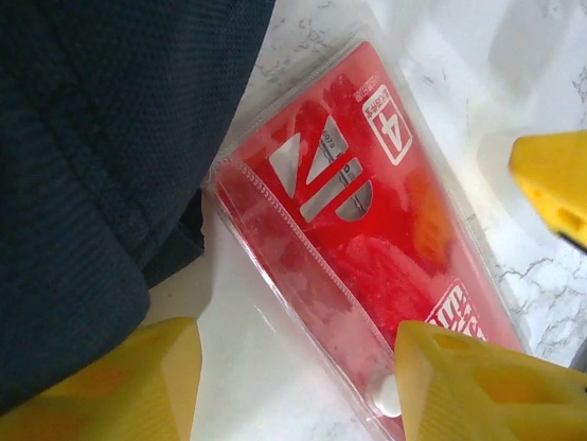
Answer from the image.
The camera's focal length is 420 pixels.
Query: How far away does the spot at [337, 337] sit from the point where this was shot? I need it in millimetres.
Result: 120 millimetres
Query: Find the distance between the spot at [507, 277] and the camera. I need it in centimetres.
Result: 18.8 centimetres
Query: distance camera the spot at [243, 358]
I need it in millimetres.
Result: 107 millimetres
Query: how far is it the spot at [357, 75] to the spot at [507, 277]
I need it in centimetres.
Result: 12.2 centimetres
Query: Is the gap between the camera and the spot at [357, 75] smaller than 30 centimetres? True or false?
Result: True
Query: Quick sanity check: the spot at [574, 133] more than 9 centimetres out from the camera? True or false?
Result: True
